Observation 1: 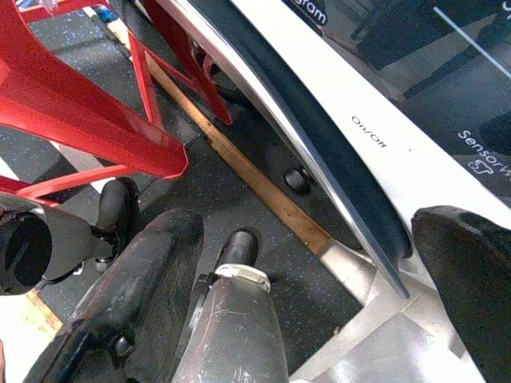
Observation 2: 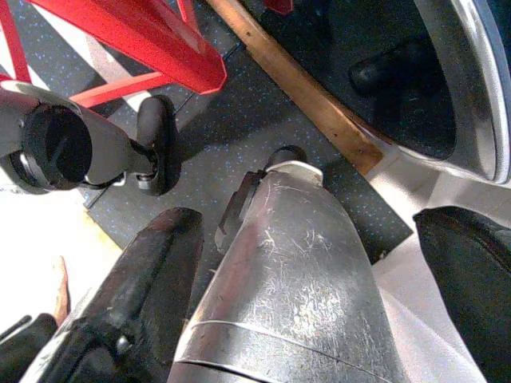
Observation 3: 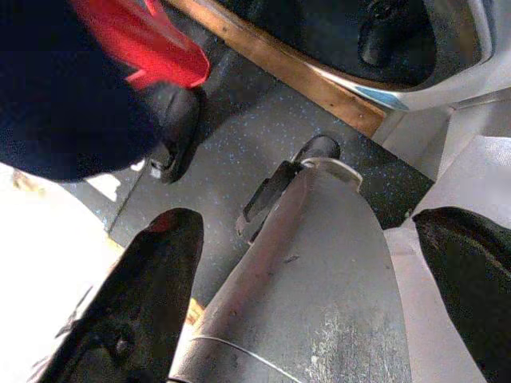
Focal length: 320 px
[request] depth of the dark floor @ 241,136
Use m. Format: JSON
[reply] {"value_m": 0.625}
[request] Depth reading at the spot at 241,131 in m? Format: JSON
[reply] {"value_m": 0.624}
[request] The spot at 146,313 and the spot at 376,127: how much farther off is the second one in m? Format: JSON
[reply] {"value_m": 0.569}
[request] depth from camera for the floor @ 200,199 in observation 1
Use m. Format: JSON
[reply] {"value_m": 0.666}
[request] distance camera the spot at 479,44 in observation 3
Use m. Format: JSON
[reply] {"value_m": 0.188}
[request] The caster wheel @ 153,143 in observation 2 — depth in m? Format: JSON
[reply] {"value_m": 0.609}
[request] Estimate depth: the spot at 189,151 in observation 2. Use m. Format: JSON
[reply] {"value_m": 0.649}
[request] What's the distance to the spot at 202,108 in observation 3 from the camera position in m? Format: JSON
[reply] {"value_m": 0.632}
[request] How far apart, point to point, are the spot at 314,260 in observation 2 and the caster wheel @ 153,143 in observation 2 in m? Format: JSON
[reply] {"value_m": 0.541}
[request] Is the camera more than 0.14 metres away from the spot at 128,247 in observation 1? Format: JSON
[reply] {"value": false}
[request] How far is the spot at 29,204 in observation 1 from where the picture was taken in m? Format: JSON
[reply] {"value_m": 0.357}
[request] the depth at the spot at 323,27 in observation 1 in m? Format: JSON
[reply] {"value_m": 0.100}
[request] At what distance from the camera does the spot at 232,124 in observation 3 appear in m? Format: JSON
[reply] {"value_m": 0.624}
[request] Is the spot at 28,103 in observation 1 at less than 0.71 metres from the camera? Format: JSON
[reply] {"value": true}
